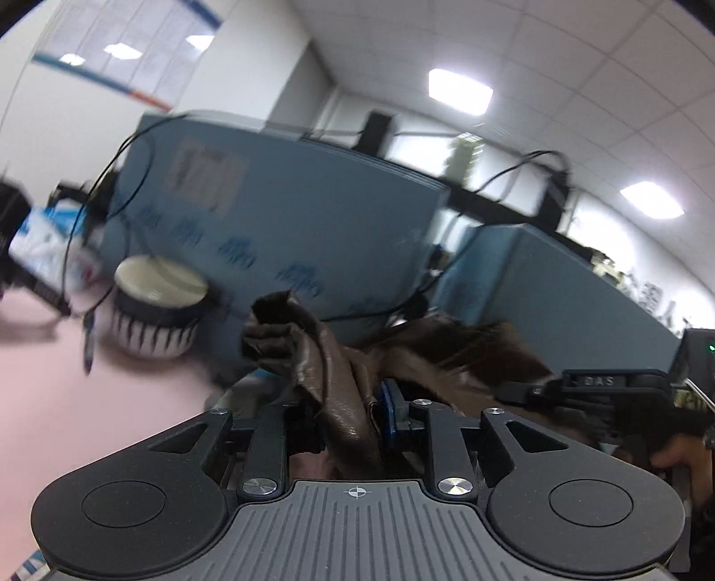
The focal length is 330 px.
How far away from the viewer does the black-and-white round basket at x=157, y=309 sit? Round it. 29 centimeters
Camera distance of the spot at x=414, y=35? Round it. 208 centimeters
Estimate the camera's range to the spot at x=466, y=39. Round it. 186 centimeters
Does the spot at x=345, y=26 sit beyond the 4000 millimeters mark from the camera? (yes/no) no
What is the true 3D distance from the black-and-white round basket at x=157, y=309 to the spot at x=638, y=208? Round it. 456 centimeters
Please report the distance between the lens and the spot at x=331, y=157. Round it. 32 centimeters
